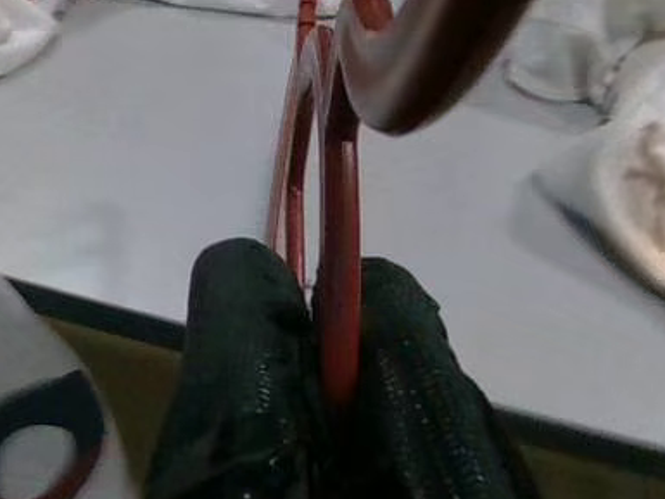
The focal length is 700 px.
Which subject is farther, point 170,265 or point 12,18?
point 12,18

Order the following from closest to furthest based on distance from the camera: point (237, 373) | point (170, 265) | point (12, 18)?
point (237, 373), point (170, 265), point (12, 18)

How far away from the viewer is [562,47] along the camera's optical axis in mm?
401

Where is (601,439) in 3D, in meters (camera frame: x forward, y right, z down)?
(0.242, 0.088, 0.062)

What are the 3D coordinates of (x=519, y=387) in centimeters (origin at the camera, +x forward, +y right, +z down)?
(25.1, 6.3, 4.7)

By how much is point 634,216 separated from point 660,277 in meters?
0.03

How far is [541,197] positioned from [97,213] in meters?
0.21

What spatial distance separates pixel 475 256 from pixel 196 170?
13.1cm

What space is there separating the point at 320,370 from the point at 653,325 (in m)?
0.25

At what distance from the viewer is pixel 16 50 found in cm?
36.3

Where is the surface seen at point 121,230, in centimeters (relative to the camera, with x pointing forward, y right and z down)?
(28.0, -8.7, -0.8)

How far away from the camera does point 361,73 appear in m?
0.06

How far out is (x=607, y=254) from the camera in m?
0.31

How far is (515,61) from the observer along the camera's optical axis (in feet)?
1.42

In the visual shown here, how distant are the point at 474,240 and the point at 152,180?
14.5 cm

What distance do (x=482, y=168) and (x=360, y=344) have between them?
296mm

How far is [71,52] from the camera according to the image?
1.283 ft

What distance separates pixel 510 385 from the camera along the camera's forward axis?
9.87 inches

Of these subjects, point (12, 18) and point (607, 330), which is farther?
point (12, 18)

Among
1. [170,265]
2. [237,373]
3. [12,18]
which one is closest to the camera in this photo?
[237,373]

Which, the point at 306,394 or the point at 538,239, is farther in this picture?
the point at 538,239

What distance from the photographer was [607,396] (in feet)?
0.83

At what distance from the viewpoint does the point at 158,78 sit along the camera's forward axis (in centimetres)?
38.1
